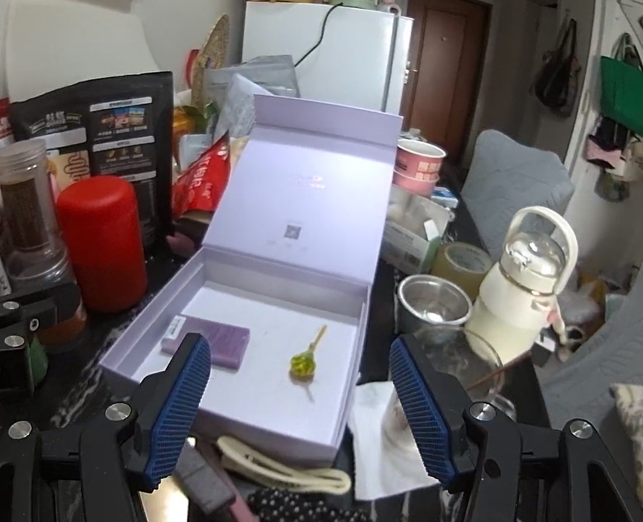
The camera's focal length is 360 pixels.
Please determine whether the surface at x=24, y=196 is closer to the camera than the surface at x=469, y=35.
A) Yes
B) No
A) Yes

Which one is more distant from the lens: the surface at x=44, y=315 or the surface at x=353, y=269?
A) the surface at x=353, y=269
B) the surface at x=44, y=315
A) the surface at x=353, y=269

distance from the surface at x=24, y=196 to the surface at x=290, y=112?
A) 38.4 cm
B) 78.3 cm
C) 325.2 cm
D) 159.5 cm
A) 38.4 cm

